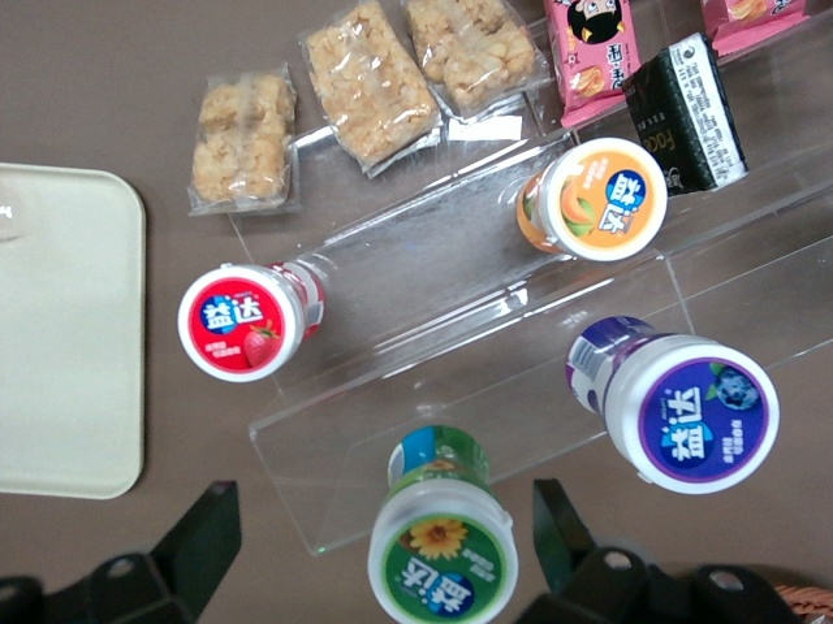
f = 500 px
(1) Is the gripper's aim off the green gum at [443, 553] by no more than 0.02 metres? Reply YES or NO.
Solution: NO.
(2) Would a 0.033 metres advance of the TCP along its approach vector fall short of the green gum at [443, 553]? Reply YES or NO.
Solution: NO.
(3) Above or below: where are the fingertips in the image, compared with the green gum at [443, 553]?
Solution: Above.
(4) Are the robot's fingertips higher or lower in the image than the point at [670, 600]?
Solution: Higher.
